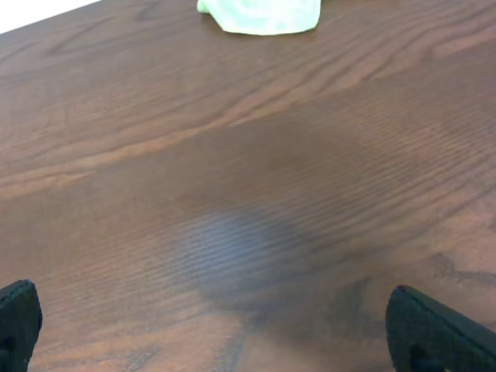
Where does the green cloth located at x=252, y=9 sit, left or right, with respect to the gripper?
right
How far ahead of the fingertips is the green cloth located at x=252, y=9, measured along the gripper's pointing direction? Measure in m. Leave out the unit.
0.419
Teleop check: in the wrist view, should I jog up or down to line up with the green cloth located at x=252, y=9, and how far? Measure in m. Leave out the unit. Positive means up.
0.080
